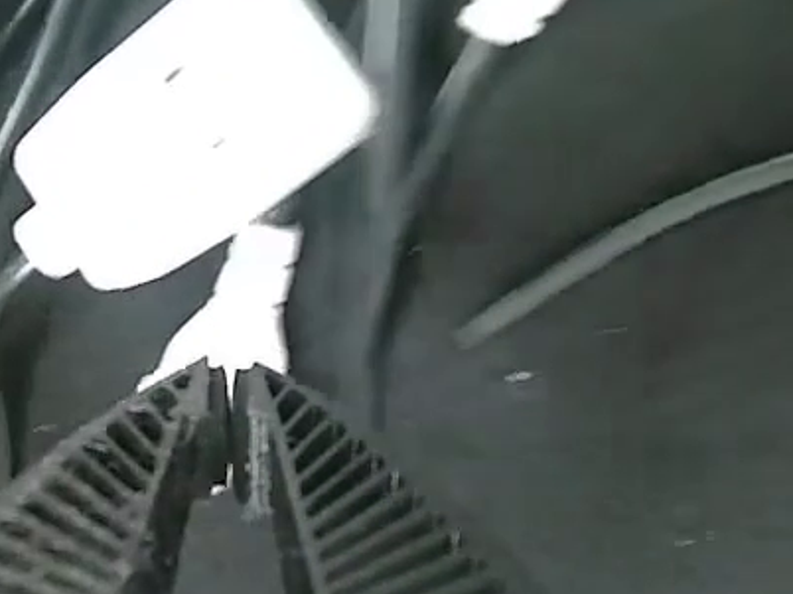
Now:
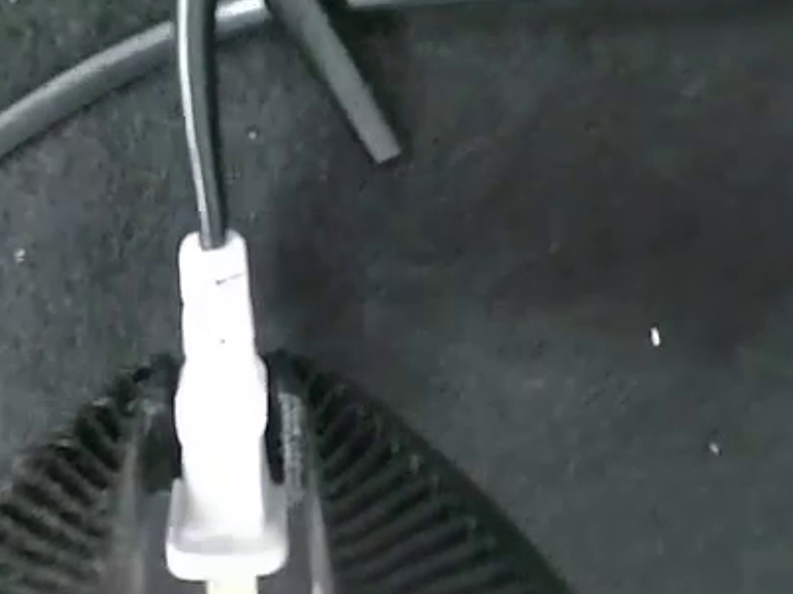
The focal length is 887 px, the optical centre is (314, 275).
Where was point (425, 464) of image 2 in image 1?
on the gripper
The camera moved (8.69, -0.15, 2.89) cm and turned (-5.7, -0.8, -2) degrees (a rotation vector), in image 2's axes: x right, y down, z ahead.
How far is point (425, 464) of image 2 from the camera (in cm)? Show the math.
In image 1: it moves with the camera, so can't triangulate
Depth by eye ≈ 10.7 cm
